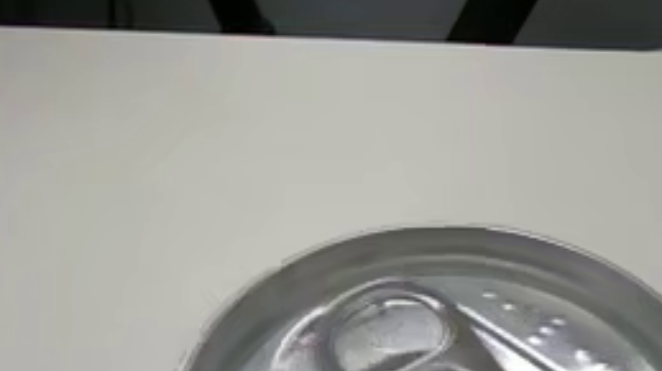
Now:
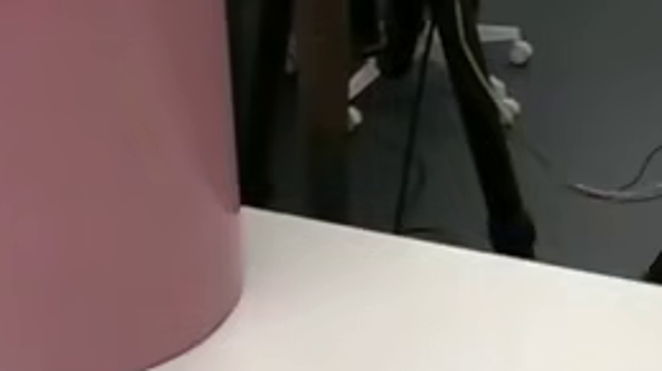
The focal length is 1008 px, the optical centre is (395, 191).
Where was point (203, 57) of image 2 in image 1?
out of view
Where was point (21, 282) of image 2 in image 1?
out of view
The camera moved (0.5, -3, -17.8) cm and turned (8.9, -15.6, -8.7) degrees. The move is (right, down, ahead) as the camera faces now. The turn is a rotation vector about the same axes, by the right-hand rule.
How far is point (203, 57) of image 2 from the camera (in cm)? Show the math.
Match in image 1: out of view, so can't triangulate
Depth by eye ~ 40.3 cm
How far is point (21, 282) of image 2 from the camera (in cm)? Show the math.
Match in image 1: out of view, so can't triangulate
Depth by eye ~ 40.1 cm
